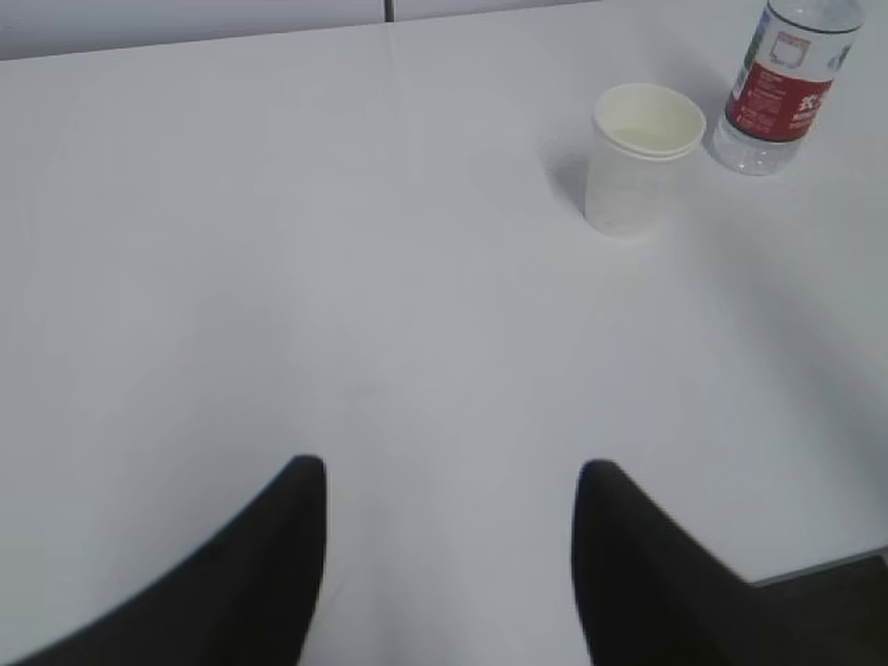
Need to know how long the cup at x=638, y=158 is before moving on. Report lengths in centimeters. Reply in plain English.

The maximum extent of the cup at x=638, y=158 is roughly 10.1 cm.

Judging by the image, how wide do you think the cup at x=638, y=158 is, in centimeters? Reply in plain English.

A gripper closing on the cup at x=638, y=158 needs an opening of about 5.7 cm.

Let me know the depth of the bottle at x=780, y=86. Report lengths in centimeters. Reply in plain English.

The depth of the bottle at x=780, y=86 is 47.4 cm.

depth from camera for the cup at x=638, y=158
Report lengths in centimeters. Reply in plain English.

The estimated depth of the cup at x=638, y=158 from the camera is 42.2 cm.

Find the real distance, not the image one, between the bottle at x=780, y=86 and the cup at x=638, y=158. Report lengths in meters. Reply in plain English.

The actual distance between the bottle at x=780, y=86 and the cup at x=638, y=158 is close to 0.137 m.

